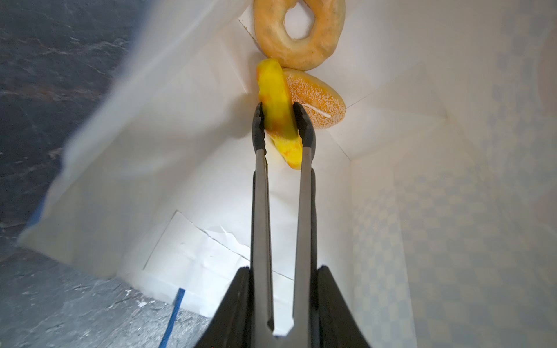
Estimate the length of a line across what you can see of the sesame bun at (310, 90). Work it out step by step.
Real size: about 7.4 cm
Edge pixels: (292, 69), (337, 123)
Apparent size = sqrt((337 - 292)^2 + (123 - 69)^2) = 70 px
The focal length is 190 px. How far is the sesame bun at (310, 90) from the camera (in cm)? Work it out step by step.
Depth = focal length * real size / apparent size = 190 * 7.4 / 70 = 20.1 cm
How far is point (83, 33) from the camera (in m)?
0.156
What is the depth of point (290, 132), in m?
0.163
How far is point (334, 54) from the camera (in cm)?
21.4
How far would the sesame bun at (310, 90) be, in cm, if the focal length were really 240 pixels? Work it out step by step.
Depth = focal length * real size / apparent size = 240 * 7.4 / 70 = 25.4 cm
